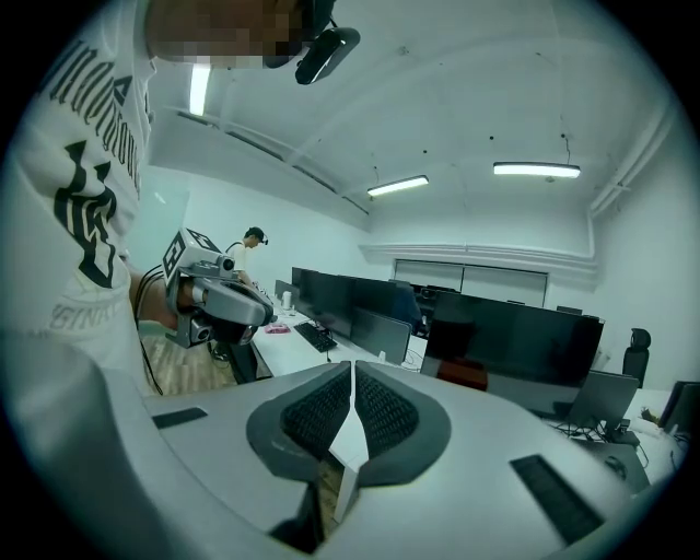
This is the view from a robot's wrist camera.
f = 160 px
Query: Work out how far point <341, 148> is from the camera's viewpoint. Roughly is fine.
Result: It's roughly 265 cm from the lens.
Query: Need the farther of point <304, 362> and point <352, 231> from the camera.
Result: The farther one is point <352, 231>.
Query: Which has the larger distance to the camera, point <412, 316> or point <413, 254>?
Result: I'd go with point <413, 254>.
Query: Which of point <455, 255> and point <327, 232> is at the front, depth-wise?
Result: Point <455, 255> is the nearer one.
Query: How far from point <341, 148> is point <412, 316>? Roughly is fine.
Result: Roughly 317 cm in a straight line.
